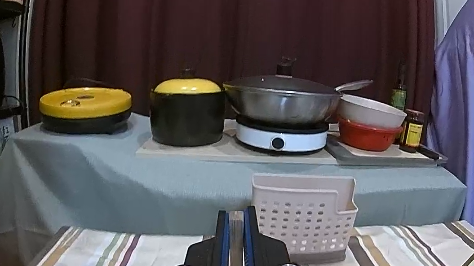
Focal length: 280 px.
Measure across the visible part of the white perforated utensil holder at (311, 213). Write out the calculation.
Real span ≈ 14.5 cm
Opposite edges: (303, 257), (305, 175)
Span in pixels = √((305 − 303)² + (257 − 175)²) = 82 px
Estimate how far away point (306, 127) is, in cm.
66.6
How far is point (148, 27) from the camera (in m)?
1.004
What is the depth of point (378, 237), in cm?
51.9
